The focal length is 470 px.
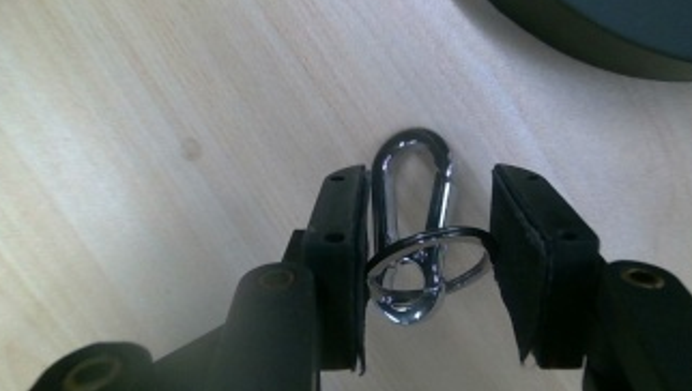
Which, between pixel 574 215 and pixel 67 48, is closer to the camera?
pixel 574 215

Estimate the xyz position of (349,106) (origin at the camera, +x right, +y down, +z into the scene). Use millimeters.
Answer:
(1, -24, 127)

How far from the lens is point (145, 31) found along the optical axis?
0.433 feet

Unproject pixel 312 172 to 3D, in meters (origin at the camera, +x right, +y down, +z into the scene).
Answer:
(-0.009, -0.006, 0.131)

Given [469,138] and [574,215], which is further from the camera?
[469,138]

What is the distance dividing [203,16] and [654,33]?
12.1cm

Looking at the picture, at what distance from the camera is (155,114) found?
5.30 inches

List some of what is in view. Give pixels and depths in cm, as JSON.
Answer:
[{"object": "pale wood-grain desk", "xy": [127, 134], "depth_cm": 13.6}]

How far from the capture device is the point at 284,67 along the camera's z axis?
128 mm

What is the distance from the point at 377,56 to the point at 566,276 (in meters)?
0.077

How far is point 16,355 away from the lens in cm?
14.9

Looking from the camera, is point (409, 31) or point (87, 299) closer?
point (409, 31)

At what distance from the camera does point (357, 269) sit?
0.080 meters

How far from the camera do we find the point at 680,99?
0.115 m

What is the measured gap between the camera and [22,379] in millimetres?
149

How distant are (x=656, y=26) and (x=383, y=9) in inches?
2.85

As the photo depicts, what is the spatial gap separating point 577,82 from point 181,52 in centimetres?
10.8

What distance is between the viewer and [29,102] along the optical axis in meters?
0.139
